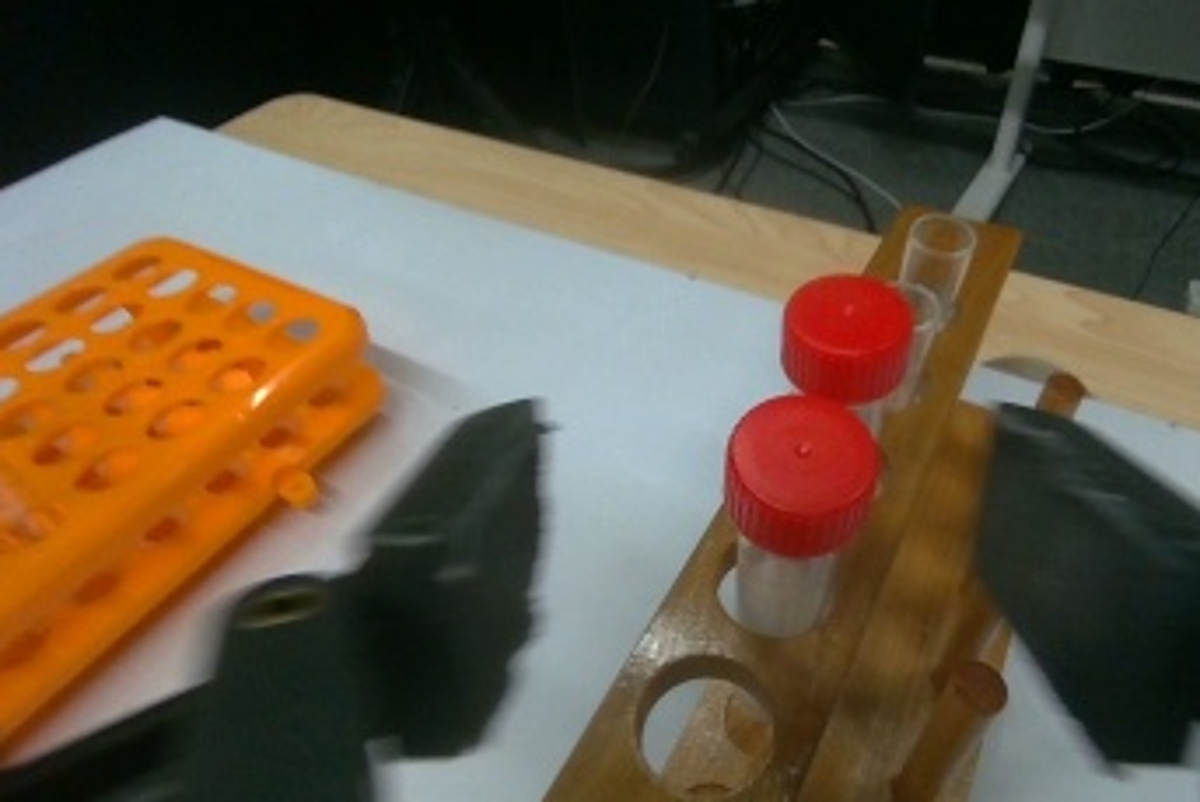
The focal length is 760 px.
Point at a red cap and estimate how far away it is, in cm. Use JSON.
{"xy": [802, 446], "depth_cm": 10.4}
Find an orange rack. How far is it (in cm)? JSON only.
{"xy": [152, 393], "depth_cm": 24.4}
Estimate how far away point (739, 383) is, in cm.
29.9
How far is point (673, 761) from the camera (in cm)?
18.8
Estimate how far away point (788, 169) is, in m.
1.656
